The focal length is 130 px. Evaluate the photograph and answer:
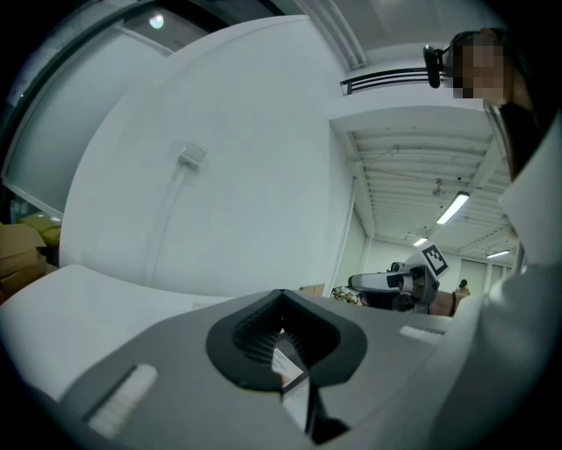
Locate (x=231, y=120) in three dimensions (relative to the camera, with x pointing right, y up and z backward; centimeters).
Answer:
(-22.7, 47.7, -50.4)

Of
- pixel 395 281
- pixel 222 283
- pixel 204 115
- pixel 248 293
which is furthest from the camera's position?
pixel 248 293

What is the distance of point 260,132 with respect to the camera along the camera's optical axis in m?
0.63

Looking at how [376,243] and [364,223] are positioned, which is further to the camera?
[376,243]

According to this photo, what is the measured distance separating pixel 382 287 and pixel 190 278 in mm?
624

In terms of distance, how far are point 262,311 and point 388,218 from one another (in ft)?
14.48

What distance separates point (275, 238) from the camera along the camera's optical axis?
2.647ft

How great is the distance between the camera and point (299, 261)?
1.05 meters

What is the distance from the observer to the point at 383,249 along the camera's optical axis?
167.78 inches

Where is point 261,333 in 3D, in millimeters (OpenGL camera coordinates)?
(-13, -72, -72)

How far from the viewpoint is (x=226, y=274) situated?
0.59m

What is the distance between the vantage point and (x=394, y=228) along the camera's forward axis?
3.62 meters

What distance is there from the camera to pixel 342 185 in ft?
5.32

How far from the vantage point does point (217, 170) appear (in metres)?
0.51

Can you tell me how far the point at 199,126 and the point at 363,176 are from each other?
2.48m

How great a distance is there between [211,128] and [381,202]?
11.844ft

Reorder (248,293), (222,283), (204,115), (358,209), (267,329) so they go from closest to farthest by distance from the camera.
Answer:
1. (267,329)
2. (204,115)
3. (222,283)
4. (248,293)
5. (358,209)

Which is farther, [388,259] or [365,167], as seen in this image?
[388,259]

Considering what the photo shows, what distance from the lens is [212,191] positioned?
50.9cm

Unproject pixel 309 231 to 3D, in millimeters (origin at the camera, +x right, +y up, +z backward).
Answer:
(245, -66, -1101)

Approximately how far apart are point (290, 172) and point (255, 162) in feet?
0.92

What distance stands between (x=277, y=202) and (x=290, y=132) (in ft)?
1.63

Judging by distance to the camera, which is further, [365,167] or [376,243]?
[376,243]
